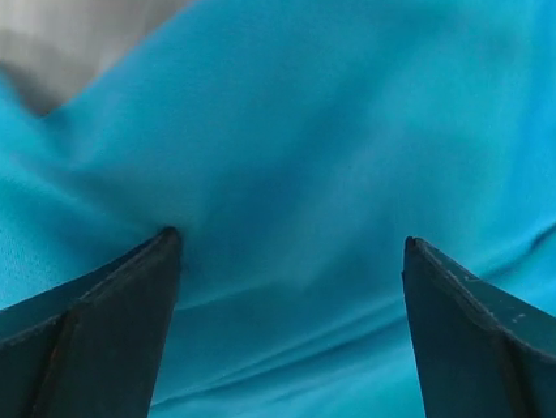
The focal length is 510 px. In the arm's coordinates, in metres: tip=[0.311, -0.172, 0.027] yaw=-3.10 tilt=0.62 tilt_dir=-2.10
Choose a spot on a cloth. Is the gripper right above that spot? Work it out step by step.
Cloth: at (475, 67)
Going straight down, the gripper lands at: (274, 224)
Gap right in the picture ≈ 0.067 m
Gap up in the picture ≈ 0.047 m
Picture right, in the arm's axes = (cos(yaw), sin(yaw)) = (cos(-3.10), sin(-3.10)) = (-0.999, -0.042)
Picture up, in the arm's axes = (-sin(yaw), cos(yaw)) = (0.042, -0.999)
Move = gap right · picture right + gap up · picture up = 0.067 · (-0.999, -0.042) + 0.047 · (0.042, -0.999) = (-0.065, -0.050) m
Goal = tip + move = (0.311, -0.172) + (-0.065, -0.050) = (0.246, -0.222) m
Distance to move = √((-0.065)² + (-0.050)²) = 0.082 m
Lined up (within 0.02 m)? 0.082 ≥ 0.02, so no
